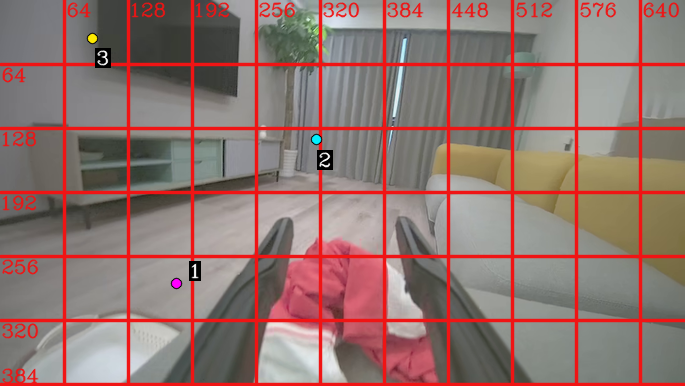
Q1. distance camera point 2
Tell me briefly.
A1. The camera sees point 2 at a depth of 3.88 metres.

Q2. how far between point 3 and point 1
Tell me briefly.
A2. The distance separating point 3 and point 1 is roughly 1.55 metres.

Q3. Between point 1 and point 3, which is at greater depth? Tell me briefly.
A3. Of point 1 and point 3, the one sitting further away is point 3.

